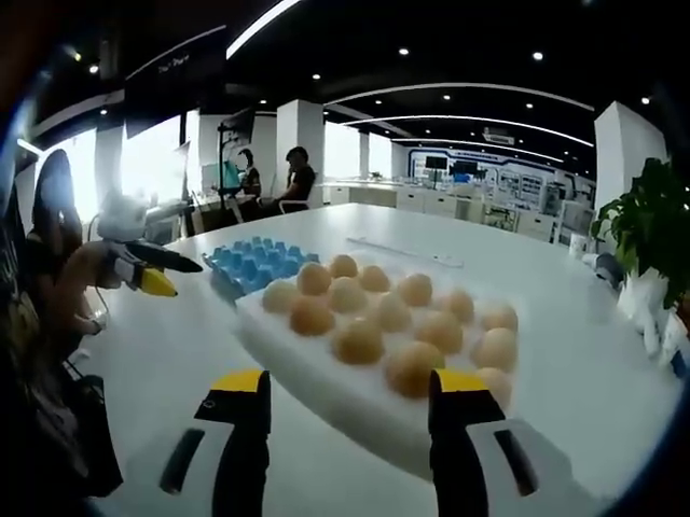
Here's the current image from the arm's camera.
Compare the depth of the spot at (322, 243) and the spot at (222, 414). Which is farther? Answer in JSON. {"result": "spot at (322, 243)"}
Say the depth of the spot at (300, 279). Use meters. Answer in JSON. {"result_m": 0.25}
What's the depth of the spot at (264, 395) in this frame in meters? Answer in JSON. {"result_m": 0.08}
